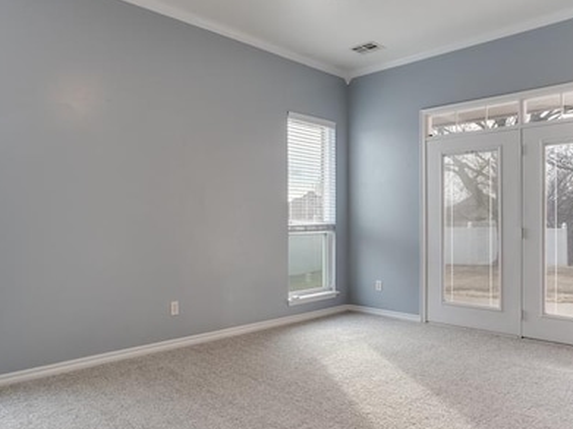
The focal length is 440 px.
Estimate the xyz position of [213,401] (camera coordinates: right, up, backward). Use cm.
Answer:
(-47, -119, -274)

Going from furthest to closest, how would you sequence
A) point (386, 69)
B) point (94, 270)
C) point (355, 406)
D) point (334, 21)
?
1. point (386, 69)
2. point (334, 21)
3. point (94, 270)
4. point (355, 406)

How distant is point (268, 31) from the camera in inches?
177

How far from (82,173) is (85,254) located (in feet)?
2.05

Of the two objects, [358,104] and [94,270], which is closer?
[94,270]

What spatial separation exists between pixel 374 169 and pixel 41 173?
3892 mm

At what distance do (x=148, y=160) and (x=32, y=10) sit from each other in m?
1.37

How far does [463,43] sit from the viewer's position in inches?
199

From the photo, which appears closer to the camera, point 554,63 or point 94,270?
point 94,270

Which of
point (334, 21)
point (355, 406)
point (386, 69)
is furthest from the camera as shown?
point (386, 69)

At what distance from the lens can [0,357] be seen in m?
2.76

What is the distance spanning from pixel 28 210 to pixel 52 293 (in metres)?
0.64

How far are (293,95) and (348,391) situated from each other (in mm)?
3324

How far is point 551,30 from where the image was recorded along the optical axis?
459 centimetres

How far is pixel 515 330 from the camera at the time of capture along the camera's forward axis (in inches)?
187

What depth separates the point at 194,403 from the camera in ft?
8.86

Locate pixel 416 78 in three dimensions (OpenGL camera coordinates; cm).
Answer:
(143, 155, -538)

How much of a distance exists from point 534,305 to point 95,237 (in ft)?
13.5

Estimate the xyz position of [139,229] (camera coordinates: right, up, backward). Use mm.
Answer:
(-1250, -124, -3612)

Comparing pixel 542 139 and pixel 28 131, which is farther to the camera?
pixel 542 139

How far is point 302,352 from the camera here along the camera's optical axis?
12.8 ft

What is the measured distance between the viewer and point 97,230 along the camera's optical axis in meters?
3.33

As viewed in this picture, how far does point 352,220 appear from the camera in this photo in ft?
19.2
